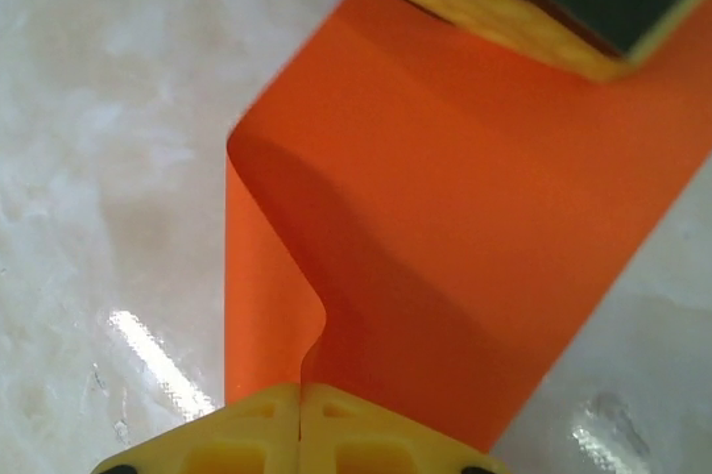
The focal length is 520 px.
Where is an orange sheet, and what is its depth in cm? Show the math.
Position in the image: (445, 196)
Opposite edges: (227, 210), (655, 221)
Size in the image = √((655 − 227)² + (221 − 210)²) = 428 px
Real size ≈ 10.5 cm
Distance = focal length × real size / size in the image = 520 × 10.5 / 428 = 12.8 cm
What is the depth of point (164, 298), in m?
0.147
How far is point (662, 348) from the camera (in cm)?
11.2
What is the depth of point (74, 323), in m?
0.153
